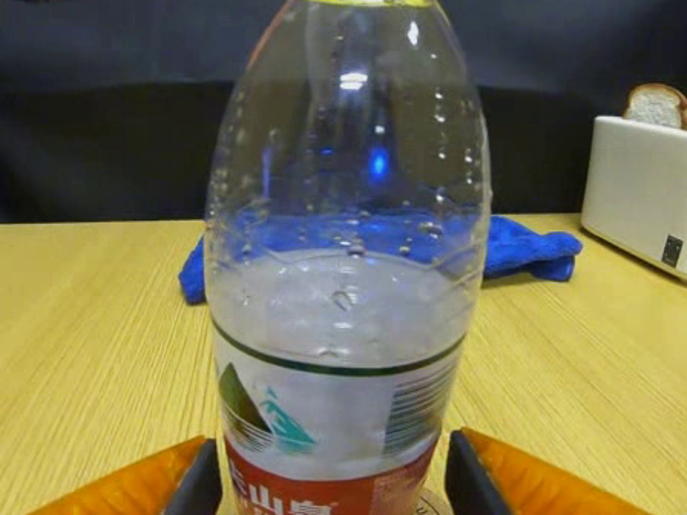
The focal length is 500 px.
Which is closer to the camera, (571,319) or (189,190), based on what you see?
(571,319)

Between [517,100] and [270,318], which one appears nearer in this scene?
[270,318]

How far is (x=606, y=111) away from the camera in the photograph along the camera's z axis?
521mm

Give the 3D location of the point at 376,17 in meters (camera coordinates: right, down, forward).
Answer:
(0.006, -0.049, 0.078)

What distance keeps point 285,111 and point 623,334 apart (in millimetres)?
320

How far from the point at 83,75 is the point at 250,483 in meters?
0.537

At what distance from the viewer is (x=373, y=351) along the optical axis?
86 mm

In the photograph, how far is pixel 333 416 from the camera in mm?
91

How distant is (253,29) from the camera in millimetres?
465

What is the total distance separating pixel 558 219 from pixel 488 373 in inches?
14.44

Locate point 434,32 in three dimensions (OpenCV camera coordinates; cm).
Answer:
(1.7, -4.7, 8.1)

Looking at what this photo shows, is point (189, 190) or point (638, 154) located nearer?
point (638, 154)

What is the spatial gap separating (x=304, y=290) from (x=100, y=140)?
0.517m

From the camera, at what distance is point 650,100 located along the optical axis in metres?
0.427

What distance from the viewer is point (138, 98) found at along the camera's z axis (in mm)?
480

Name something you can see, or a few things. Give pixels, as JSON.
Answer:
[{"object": "clear plastic water bottle", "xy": [344, 295]}]

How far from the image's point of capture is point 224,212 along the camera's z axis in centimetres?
8.9

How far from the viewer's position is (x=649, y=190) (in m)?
0.408
